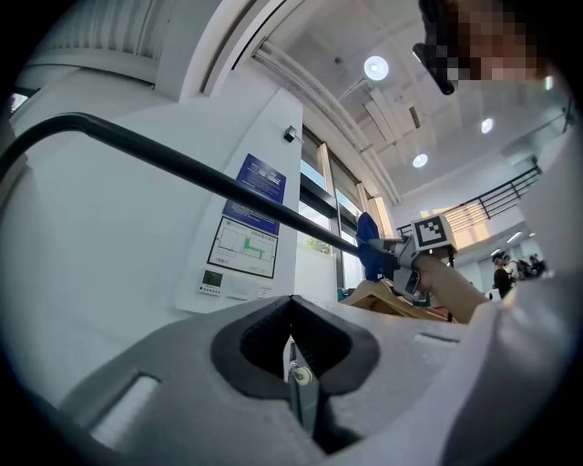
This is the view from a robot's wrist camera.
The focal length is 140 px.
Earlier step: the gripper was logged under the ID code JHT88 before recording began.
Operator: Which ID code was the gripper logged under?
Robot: The gripper was logged under the ID code JHT88.
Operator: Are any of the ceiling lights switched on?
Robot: Yes, several ceiling lights are glowing.
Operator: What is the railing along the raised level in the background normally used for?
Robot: It is used to keep people from falling off the edge.
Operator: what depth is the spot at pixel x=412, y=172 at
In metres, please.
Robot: 4.0
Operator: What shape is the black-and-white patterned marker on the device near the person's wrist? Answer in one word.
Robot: Square
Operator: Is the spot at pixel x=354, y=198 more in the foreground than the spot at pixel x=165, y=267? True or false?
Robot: false
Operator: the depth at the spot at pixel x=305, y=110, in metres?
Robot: 2.3
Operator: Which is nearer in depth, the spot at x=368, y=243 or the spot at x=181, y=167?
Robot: spot at x=181, y=167
